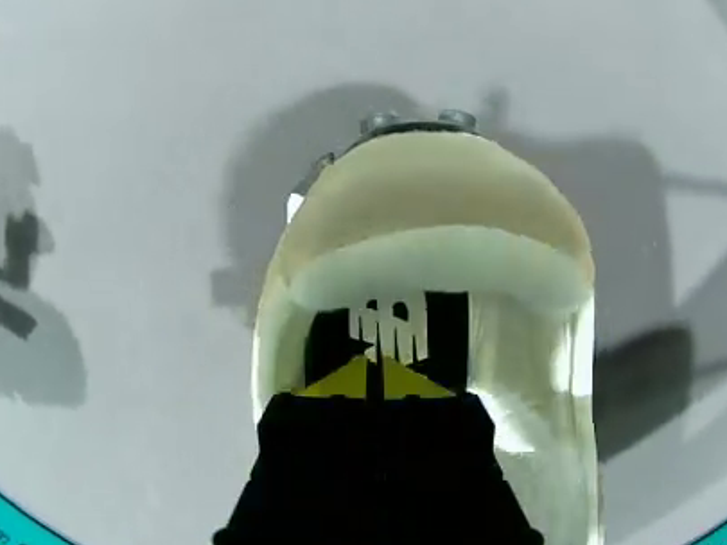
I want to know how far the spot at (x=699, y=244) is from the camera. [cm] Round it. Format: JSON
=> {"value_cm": 16}
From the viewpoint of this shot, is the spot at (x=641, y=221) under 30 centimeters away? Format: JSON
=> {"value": true}
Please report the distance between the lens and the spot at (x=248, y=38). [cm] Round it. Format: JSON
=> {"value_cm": 15}
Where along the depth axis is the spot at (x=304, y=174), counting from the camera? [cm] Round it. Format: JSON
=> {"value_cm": 16}
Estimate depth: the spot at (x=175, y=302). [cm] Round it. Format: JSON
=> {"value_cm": 17}
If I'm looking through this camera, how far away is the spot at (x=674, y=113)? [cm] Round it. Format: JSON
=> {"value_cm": 14}
